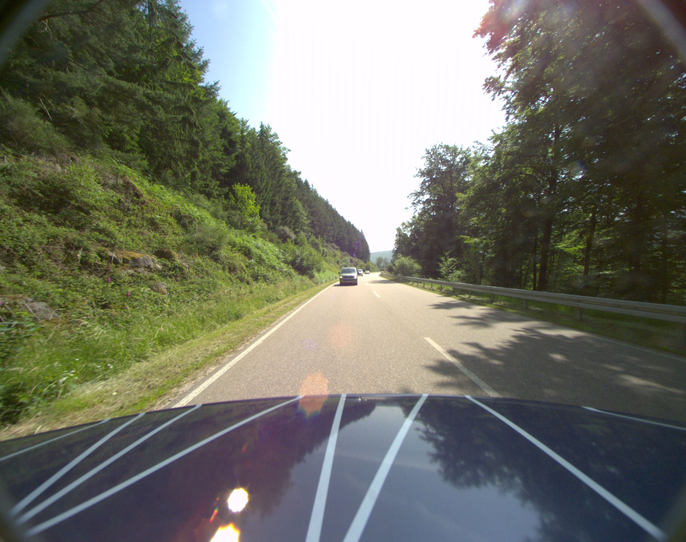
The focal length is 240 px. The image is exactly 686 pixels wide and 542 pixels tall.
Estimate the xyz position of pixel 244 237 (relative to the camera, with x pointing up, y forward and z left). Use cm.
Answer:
(352, 2320, 961)

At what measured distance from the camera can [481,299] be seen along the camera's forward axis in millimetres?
11851

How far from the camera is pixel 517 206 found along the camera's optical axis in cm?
2202

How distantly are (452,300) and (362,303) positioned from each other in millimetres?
4886

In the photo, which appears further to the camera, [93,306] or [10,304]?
[93,306]

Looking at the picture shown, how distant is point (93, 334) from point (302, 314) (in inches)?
226

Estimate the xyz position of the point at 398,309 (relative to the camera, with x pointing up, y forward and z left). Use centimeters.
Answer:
(-148, 1010, -229)

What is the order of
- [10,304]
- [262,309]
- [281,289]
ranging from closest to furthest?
[10,304] < [262,309] < [281,289]

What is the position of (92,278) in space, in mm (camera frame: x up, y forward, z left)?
(-153, 8000, 8356)

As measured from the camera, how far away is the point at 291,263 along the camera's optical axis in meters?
29.6

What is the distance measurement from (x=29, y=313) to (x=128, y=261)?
4760 mm

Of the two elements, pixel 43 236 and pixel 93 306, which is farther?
pixel 43 236

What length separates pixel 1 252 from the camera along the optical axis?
19.6 feet

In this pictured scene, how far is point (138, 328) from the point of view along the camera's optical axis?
243 inches

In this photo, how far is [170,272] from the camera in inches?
422

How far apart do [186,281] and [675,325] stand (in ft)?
49.3

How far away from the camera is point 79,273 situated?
7707 mm

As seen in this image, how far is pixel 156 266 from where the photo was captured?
10431mm

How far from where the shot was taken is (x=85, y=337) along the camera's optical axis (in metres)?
5.19

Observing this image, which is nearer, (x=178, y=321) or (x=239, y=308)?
(x=178, y=321)

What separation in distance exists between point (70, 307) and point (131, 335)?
7.56ft

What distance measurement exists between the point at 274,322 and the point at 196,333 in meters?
2.26

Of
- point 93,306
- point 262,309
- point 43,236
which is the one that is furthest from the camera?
point 262,309
